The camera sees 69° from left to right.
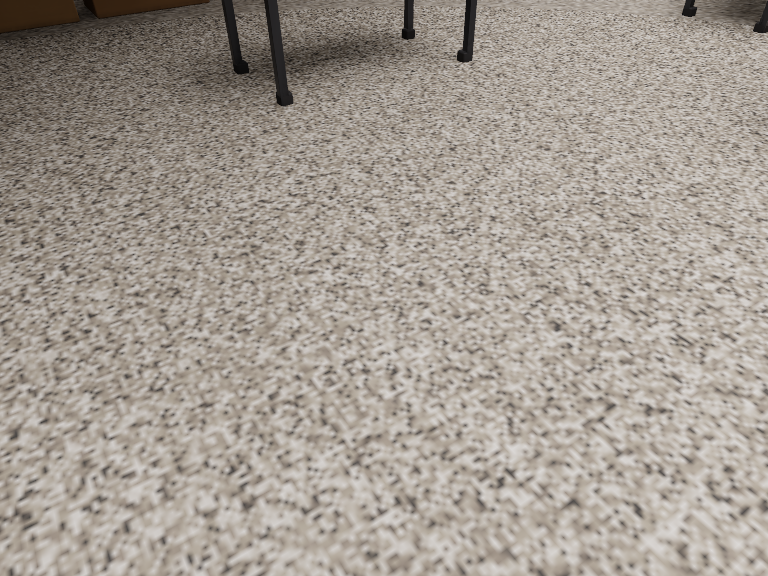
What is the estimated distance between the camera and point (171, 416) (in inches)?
44.59

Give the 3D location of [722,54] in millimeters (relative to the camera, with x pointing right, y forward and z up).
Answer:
(1731, 2866, 1194)

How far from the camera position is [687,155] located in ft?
6.541

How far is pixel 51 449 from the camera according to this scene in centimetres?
107.6

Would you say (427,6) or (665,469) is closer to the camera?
(665,469)

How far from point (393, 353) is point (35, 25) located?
3.558 meters

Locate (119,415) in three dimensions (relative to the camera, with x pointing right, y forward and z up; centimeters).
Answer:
(-53.6, 113.7, -25.9)

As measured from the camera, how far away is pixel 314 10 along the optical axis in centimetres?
371.3

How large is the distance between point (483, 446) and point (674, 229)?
0.984 meters

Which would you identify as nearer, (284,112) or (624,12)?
(284,112)

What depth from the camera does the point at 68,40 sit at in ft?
10.674

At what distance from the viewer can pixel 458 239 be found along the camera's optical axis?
1.607 meters

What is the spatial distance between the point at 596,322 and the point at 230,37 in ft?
7.226

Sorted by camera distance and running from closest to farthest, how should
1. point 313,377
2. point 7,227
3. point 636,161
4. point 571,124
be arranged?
point 313,377
point 7,227
point 636,161
point 571,124

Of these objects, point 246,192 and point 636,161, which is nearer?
point 246,192

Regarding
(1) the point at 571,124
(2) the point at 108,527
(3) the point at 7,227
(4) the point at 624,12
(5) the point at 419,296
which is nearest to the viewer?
(2) the point at 108,527

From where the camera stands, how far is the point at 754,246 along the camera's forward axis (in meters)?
1.557

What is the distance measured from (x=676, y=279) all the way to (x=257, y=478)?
1.137 meters

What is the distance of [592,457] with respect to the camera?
104.3 centimetres

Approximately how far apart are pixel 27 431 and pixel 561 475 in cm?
103.3

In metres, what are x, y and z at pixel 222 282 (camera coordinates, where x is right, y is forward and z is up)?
(-0.423, 1.470, 0.014)

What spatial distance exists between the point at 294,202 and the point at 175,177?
0.468m

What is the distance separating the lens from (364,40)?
10.365ft
